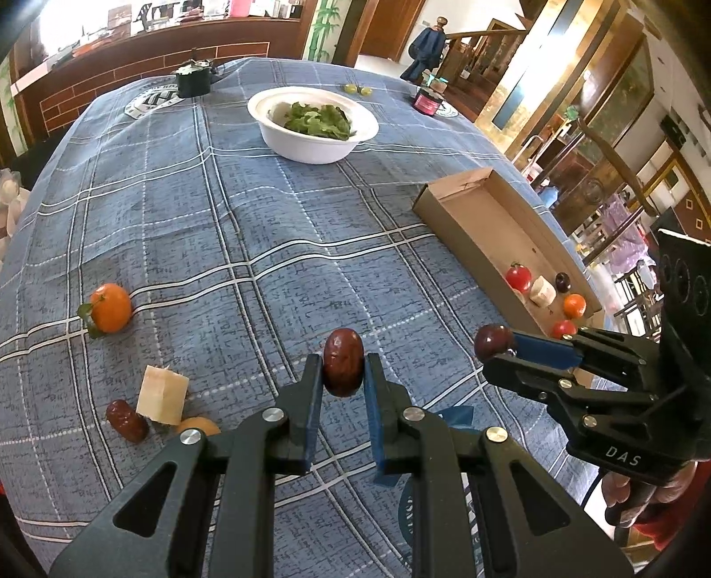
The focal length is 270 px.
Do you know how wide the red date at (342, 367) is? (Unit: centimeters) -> That'd be about 1.8 cm.
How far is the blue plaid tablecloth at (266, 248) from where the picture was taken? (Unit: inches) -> Close to 8.4 in.
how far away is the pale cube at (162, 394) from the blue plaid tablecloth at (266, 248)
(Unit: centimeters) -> I get 13.5 cm.
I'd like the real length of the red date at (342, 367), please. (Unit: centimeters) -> It comes to about 3.1 cm.
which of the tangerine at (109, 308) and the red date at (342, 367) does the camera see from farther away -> The tangerine is further.
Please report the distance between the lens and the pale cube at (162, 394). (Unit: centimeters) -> The pale cube at (162, 394) sits about 12.1 cm away.
